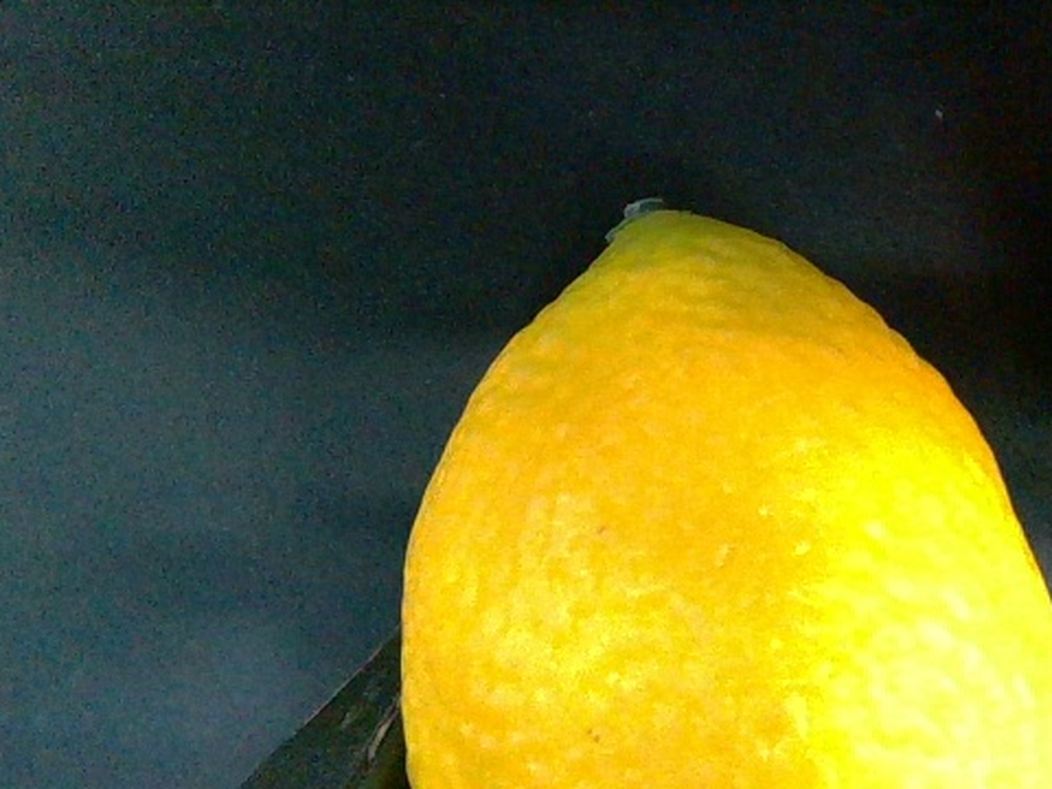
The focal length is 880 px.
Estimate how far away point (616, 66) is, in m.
0.110
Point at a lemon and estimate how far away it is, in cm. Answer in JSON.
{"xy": [741, 592], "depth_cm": 5.9}
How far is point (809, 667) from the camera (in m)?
0.058
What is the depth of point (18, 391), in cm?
11.0
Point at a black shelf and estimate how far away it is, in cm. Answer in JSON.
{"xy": [218, 220], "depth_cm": 11.0}
